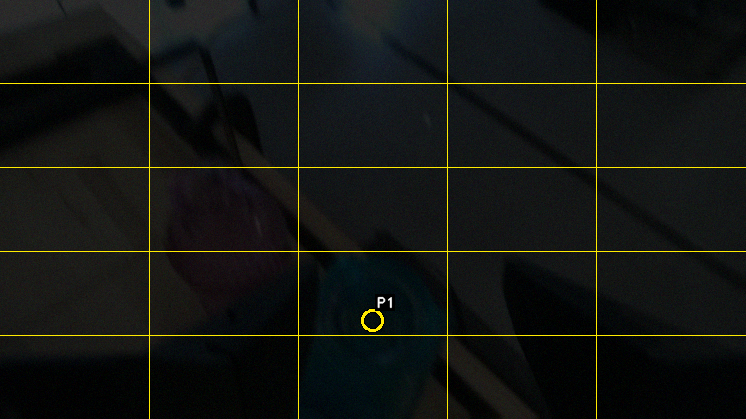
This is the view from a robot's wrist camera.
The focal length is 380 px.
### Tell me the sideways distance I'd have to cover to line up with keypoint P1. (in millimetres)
left: 14 millimeters

